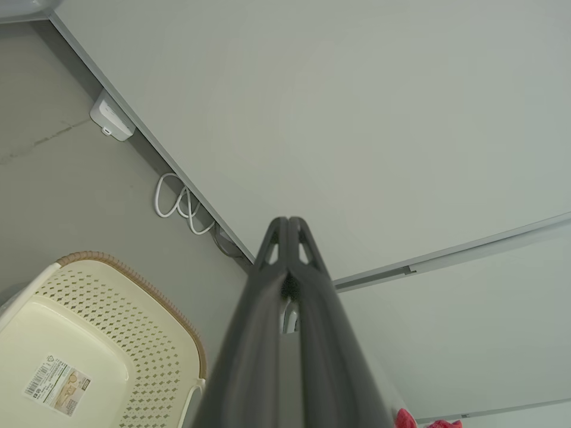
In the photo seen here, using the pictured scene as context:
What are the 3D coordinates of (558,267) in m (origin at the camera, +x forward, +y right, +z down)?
(0.798, 0.798, 0.159)

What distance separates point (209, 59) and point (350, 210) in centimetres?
47.6

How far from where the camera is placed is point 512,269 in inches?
32.38

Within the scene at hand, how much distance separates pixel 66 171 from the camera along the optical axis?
551mm

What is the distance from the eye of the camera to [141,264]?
633 millimetres

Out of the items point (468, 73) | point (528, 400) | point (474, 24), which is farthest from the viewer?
point (528, 400)

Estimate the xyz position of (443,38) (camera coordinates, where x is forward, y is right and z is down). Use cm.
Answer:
(50.4, 29.0, -32.2)

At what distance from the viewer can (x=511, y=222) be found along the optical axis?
73.2 cm

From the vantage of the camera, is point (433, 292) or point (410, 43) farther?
point (433, 292)

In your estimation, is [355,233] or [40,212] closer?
[40,212]

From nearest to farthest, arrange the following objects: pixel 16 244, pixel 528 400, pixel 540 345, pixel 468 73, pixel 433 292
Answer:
pixel 16 244 → pixel 468 73 → pixel 433 292 → pixel 540 345 → pixel 528 400

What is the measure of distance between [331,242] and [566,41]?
0.657m

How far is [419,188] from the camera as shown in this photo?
69.8 cm

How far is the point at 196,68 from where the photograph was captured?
0.579 metres

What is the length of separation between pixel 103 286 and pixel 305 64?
51.8 cm

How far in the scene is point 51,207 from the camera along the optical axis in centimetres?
50.7

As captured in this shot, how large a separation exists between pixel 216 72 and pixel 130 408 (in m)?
0.624

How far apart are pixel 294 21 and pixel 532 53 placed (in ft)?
1.466

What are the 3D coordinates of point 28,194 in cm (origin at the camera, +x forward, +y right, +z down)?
(48.0, -42.6, -3.2)

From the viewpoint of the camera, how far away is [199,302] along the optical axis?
74.9 centimetres

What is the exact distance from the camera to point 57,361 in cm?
43.2

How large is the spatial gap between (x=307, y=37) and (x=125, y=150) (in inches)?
19.26
